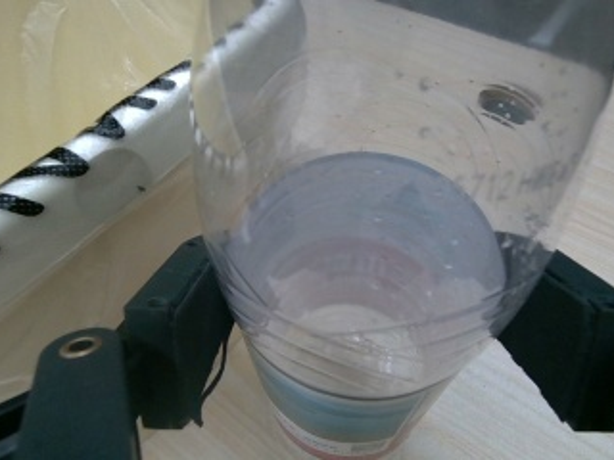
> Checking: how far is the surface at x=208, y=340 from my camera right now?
It's 8.1 centimeters away.
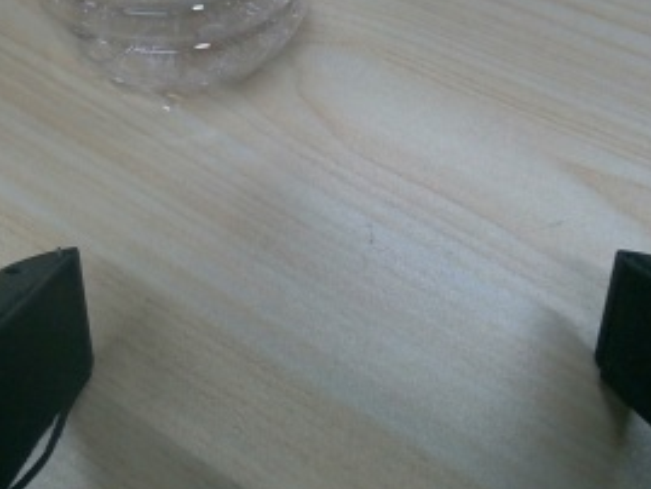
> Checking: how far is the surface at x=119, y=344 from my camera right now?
It's 9.8 centimeters away.
